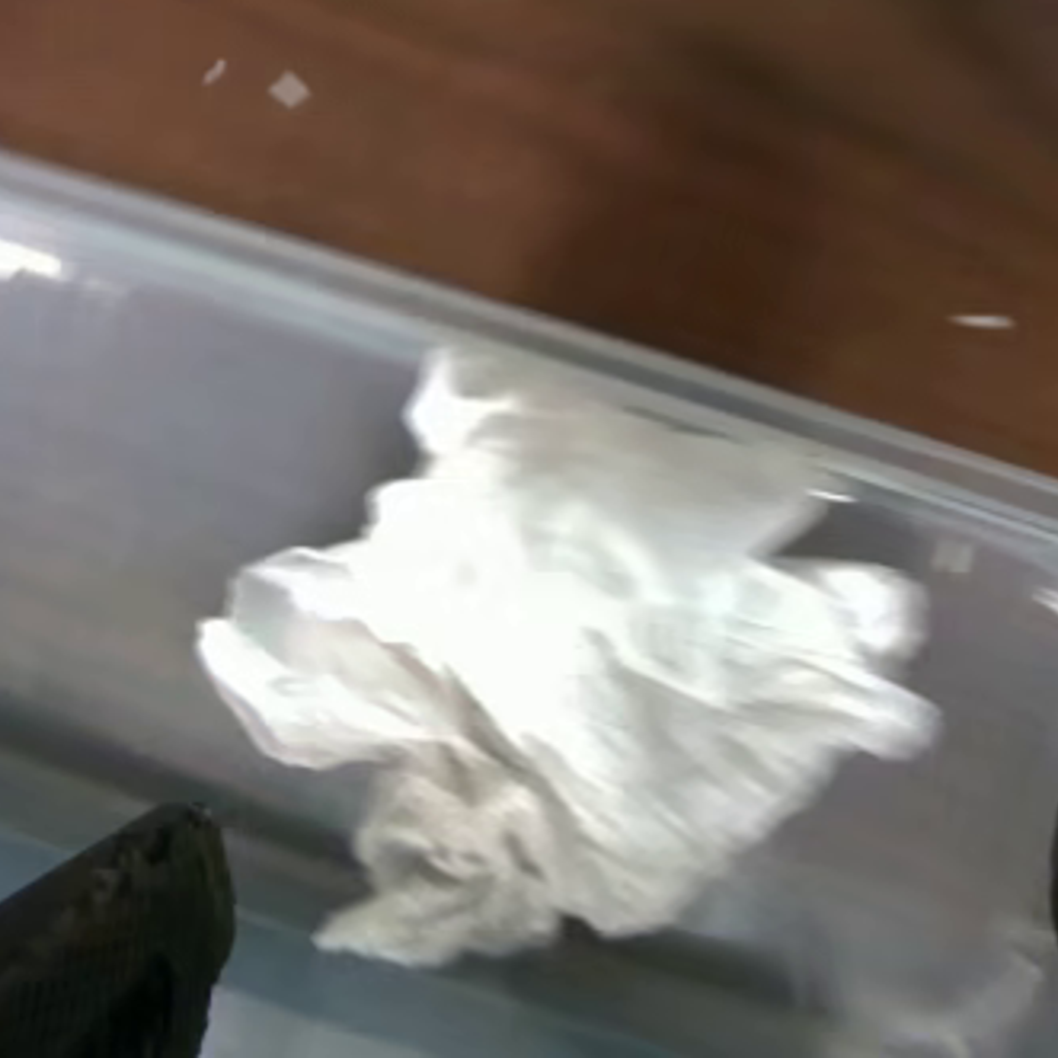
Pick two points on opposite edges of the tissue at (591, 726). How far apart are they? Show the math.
Real size ≈ 10.2 cm
Edge pixels: (419, 475), (701, 886)
Size in the image = √((701 - 419)² + (886 - 475)²) = 498 px
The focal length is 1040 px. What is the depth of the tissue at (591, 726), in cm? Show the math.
Depth = focal length × real size / size in the image = 1040 × 10.2 / 498 = 21.3 cm
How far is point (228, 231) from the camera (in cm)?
23.5
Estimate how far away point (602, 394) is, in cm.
22.3
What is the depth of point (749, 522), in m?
0.200
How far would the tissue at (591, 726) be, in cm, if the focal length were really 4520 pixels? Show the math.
Depth = focal length × real size / size in the image = 4520 × 10.2 / 498 = 92.6 cm
